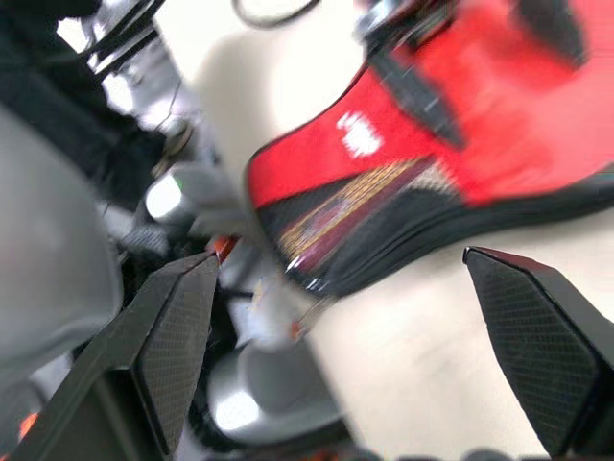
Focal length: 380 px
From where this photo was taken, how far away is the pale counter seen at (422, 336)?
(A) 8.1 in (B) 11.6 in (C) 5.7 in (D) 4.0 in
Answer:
A
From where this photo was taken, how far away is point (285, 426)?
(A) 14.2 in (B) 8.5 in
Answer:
A
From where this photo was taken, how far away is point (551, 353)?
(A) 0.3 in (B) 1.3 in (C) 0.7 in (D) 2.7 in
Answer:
D
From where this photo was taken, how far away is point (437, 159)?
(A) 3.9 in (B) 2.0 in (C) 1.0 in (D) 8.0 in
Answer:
D
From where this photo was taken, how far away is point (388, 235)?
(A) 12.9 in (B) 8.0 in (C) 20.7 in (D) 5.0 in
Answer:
B
